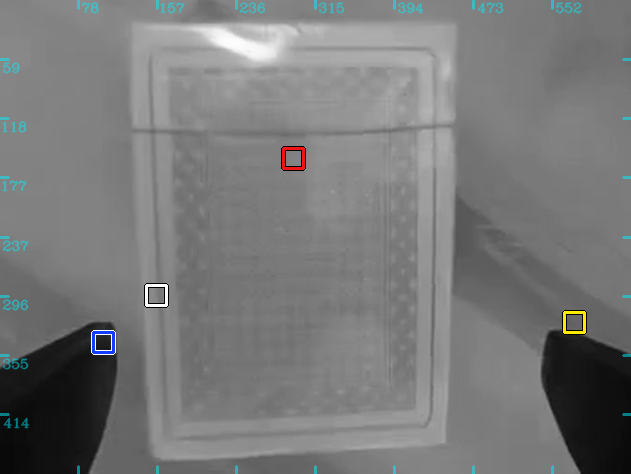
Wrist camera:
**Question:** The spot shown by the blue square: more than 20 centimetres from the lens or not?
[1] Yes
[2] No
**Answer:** 2

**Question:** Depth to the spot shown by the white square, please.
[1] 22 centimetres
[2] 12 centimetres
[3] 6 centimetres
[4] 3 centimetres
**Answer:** 2

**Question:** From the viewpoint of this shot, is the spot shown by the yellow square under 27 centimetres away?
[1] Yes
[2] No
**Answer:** 1

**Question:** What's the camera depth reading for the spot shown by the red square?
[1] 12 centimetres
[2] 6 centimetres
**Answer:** 1

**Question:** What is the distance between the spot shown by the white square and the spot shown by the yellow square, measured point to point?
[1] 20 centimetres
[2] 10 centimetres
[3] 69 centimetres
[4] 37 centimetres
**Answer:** 2

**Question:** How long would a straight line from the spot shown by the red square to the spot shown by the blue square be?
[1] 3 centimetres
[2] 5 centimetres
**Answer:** 2

